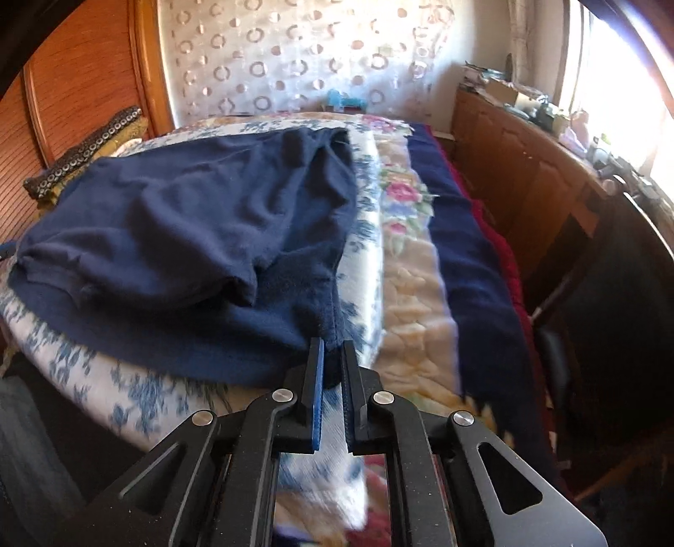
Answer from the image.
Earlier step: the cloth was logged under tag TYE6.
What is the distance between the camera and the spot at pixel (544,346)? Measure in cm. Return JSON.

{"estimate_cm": 47.5}

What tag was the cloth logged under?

The cloth was logged under tag TYE6.

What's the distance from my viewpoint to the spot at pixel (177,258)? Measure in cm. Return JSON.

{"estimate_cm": 14.5}

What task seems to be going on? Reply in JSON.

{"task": "folding or handling cloth on a bed"}

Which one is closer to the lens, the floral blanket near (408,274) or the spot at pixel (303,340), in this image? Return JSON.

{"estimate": "spot at pixel (303,340)"}

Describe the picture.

A two-jawed gripper reaches toward a dark blue cloth lying on a bed with floral covers, with a patterned curtain behind and a wooden cabinet and dark chair to the right.

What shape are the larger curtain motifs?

They are round, like rings.

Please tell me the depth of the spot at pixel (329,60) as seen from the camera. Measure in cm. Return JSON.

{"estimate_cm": 144.1}

